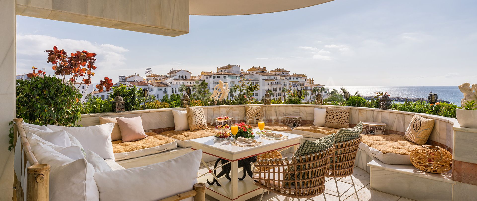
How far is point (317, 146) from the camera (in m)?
2.227
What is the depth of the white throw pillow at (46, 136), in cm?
176.7
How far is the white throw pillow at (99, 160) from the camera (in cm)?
141.7
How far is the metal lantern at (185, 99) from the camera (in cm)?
552.3
